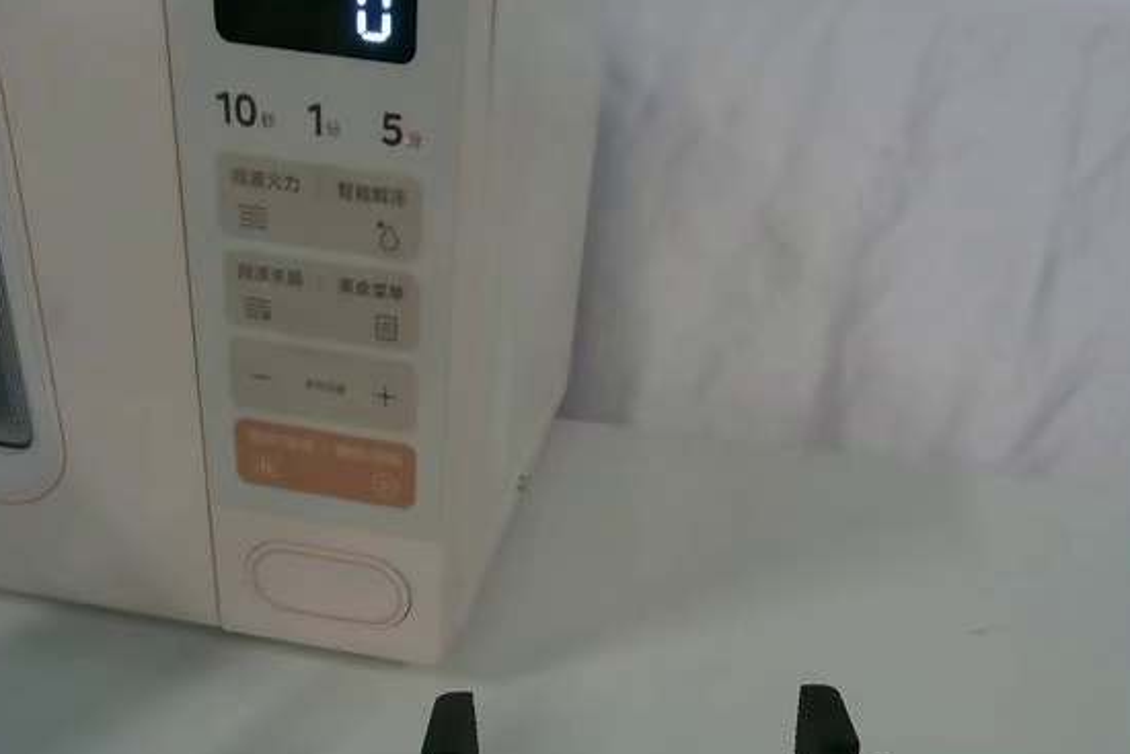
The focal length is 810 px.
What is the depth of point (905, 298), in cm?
57.0
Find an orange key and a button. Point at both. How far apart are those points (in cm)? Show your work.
Orange key: at (323, 465), depth ≈ 25.3 cm
Button: at (331, 586), depth ≈ 27.3 cm
Difference across the image ≈ 4.2 cm
Depth difference = 27.3 - 25.3 = 2.0 cm
Straight-line distance = sqrt(difference across the image^2 + depth difference^2) = sqrt(4.2^2 + 2.0^2) = 4.7 cm
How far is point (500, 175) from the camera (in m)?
0.236
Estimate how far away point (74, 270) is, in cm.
23.6
